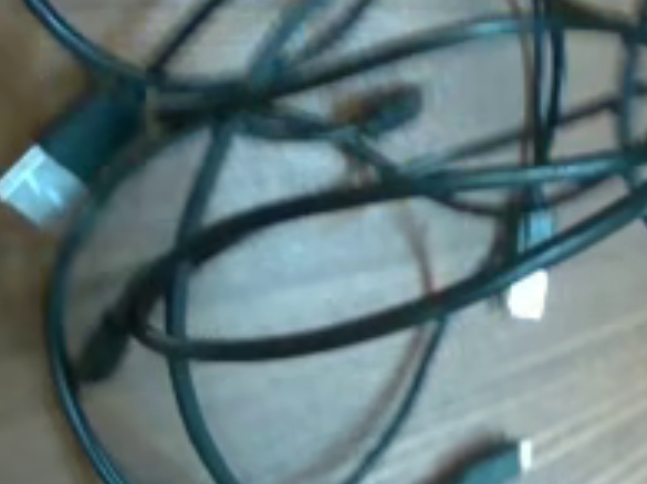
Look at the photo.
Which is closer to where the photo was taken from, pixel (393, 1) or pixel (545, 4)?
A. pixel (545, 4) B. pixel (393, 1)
B
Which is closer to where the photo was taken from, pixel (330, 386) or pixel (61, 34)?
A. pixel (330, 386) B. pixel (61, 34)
B
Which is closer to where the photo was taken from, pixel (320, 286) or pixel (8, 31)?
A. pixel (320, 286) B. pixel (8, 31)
B
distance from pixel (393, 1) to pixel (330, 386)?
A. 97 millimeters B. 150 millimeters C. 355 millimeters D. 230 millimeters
A
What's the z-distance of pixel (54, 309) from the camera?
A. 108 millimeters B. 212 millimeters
B
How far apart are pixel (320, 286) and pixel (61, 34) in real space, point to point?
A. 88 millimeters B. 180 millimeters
A
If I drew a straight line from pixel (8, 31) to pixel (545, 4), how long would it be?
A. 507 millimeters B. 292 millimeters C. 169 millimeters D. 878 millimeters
C
